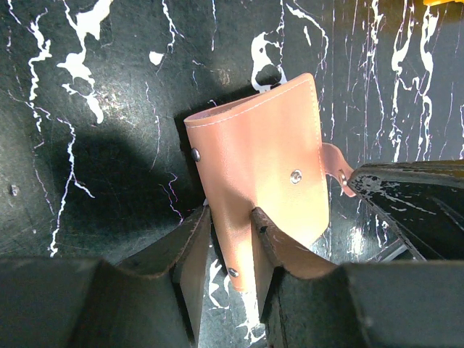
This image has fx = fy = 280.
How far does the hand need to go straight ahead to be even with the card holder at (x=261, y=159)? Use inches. 0.6
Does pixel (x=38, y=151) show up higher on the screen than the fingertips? yes
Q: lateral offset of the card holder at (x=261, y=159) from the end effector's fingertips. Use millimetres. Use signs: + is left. -16
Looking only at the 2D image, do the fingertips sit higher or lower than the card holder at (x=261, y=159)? lower
